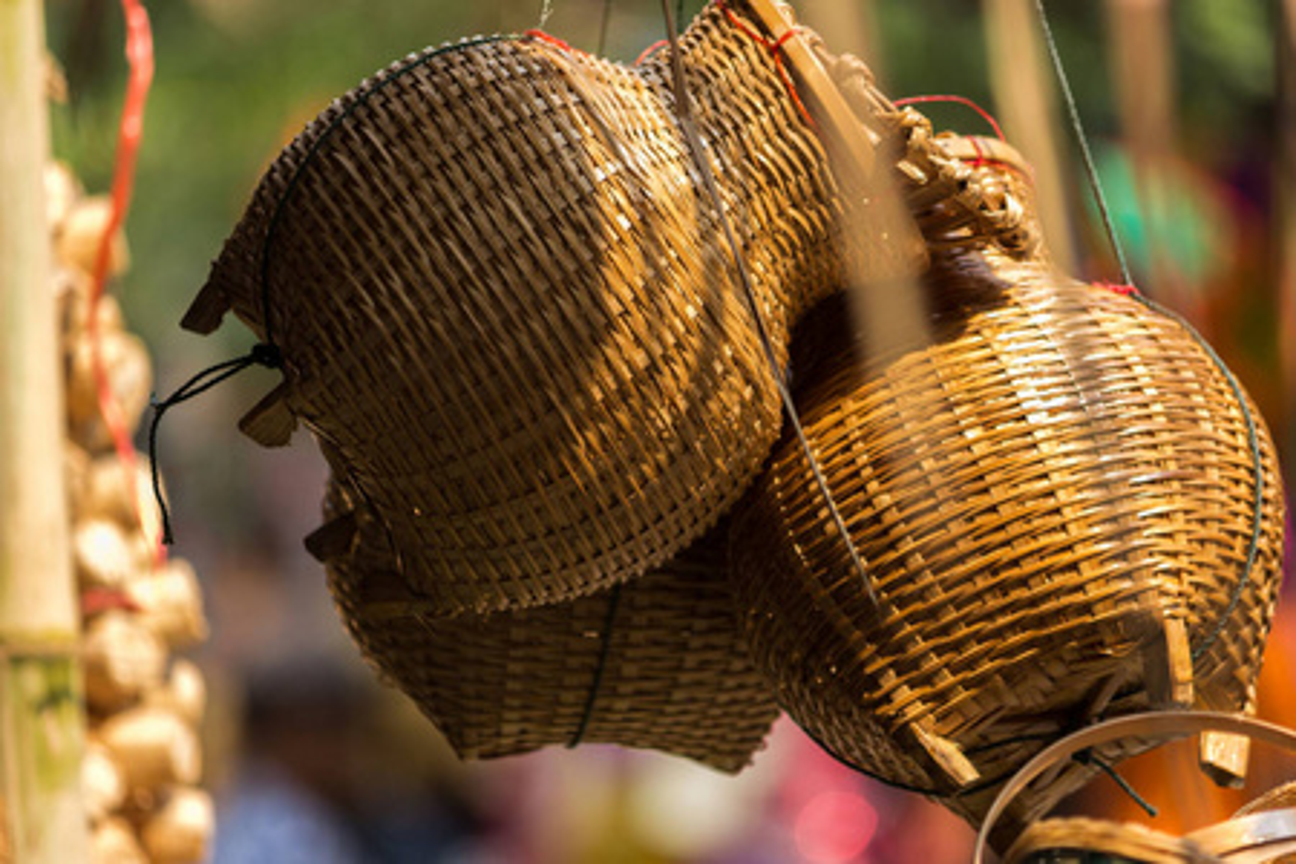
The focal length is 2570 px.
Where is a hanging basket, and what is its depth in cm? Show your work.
Position in the image: (1009, 511)
Endpoints: (951, 804), (1026, 171)
Apparent span = √((1026 - 951)² + (804 - 171)²) = 637 px
Physical span ≈ 23.0 cm
Depth = focal length × physical span / apparent span = 2570 × 23.0 / 637 = 92.8 cm
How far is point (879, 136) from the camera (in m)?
0.940
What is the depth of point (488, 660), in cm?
103.9
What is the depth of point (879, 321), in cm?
95.5
